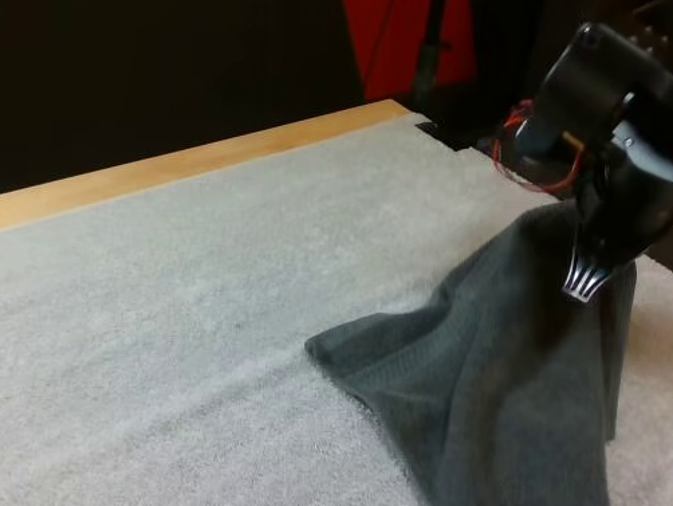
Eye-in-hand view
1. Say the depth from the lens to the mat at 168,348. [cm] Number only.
58.3
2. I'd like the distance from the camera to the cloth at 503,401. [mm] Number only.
552
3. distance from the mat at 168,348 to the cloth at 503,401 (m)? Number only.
0.238
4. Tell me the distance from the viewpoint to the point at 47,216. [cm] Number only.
71.3
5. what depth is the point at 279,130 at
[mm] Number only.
911
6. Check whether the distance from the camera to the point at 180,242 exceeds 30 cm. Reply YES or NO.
YES
